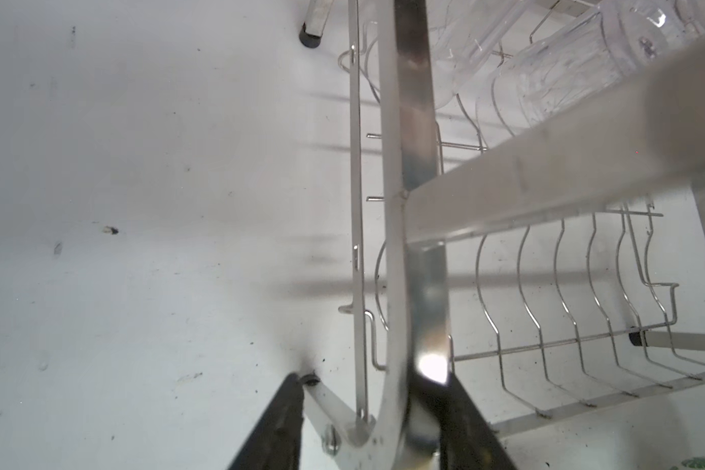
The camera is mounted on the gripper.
* **TCP lateral offset to the dish rack at (608,308) (centimeters):** 22.5 to the right
* **the dish rack at (608,308) axial distance ahead of gripper (centimeters):** 17.3
